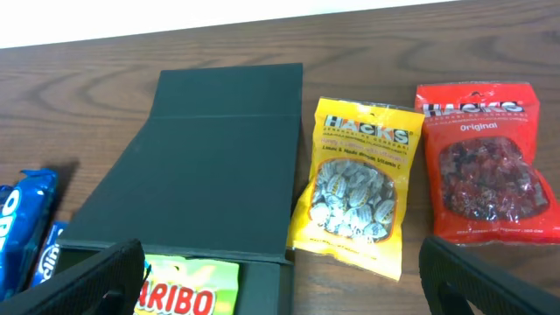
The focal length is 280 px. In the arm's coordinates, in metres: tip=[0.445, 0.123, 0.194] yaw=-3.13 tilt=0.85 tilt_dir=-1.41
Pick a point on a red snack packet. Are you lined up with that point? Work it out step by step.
Red snack packet: at (494, 204)
Where the gripper would land if lowered straight down: (311, 272)
Error right in the image ≈ 0.164 m
Error up in the image ≈ 0.055 m
Image right, in the arm's axes = (cos(yaw), sin(yaw)) = (cos(-3.13), sin(-3.13)) = (-1.000, -0.012)
Image up, in the arm's axes = (-sin(yaw), cos(yaw)) = (0.012, -1.000)
Move = error right · image right + error up · image up = 0.164 · (-1.000, -0.012) + 0.055 · (0.012, -1.000) = (-0.163, -0.057) m
Goal = tip + move = (0.445, 0.123) + (-0.163, -0.057) = (0.282, 0.066) m
Length of the move = √((-0.163)² + (-0.057)²) = 0.173 m
Lined up (within 0.02 m)? 0.173 ≥ 0.02, so no
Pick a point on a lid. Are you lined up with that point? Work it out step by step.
Lid: at (191, 195)
Where the gripper would land if lowered straight down: (311, 272)
Error right in the image ≈ -0.105 m
Error up in the image ≈ 0.064 m
Image right, in the arm's axes = (cos(yaw), sin(yaw)) = (cos(-3.13), sin(-3.13)) = (-1.000, -0.012)
Image up, in the arm's axes = (-sin(yaw), cos(yaw)) = (0.012, -1.000)
Move = error right · image right + error up · image up = -0.105 · (-1.000, -0.012) + 0.064 · (0.012, -1.000) = (0.106, -0.063) m
Goal = tip + move = (0.445, 0.123) + (0.106, -0.063) = (0.551, 0.060) m
Length of the move = √(0.106² + (-0.063)²) = 0.123 m
Lined up (within 0.02 m)? 0.123 ≥ 0.02, so no
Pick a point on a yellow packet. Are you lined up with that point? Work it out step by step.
Yellow packet: at (351, 208)
Where the gripper would land if lowered straight down: (311, 272)
Error right in the image ≈ 0.041 m
Error up in the image ≈ 0.057 m
Image right, in the arm's axes = (cos(yaw), sin(yaw)) = (cos(-3.13), sin(-3.13)) = (-1.000, -0.012)
Image up, in the arm's axes = (-sin(yaw), cos(yaw)) = (0.012, -1.000)
Move = error right · image right + error up · image up = 0.041 · (-1.000, -0.012) + 0.057 · (0.012, -1.000) = (-0.040, -0.057) m
Goal = tip + move = (0.445, 0.123) + (-0.040, -0.057) = (0.405, 0.066) m
Length of the move = √((-0.040)² + (-0.057)²) = 0.070 m
Lined up (within 0.02 m)? 0.070 ≥ 0.02, so no
